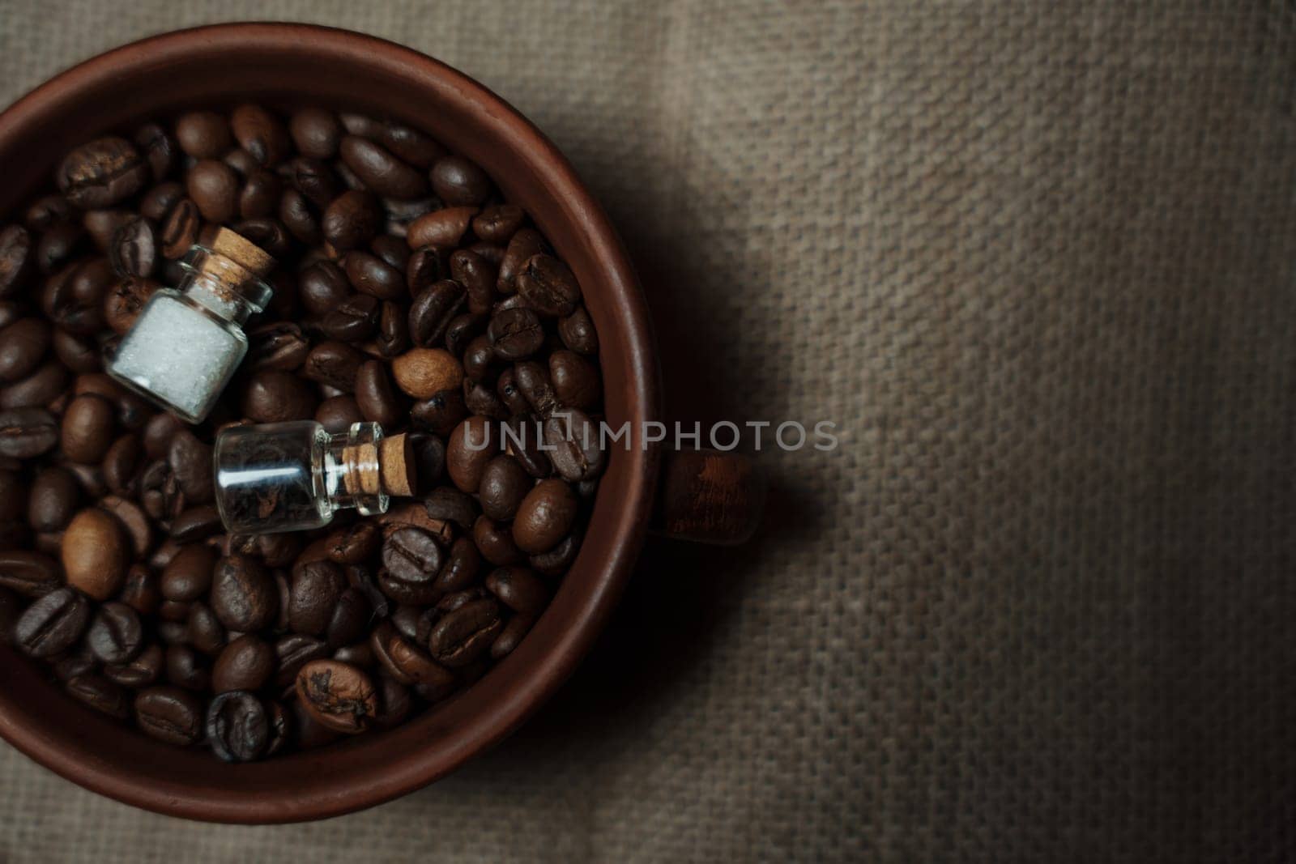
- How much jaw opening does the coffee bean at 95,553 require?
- I'd say 0.9 centimetres.
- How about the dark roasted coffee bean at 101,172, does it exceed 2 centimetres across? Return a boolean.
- False
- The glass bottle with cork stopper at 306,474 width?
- It's about 1.3 centimetres across.
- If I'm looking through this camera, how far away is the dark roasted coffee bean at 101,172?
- It's roughly 16.7 centimetres from the lens.
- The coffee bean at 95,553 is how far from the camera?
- Close to 16.6 centimetres.
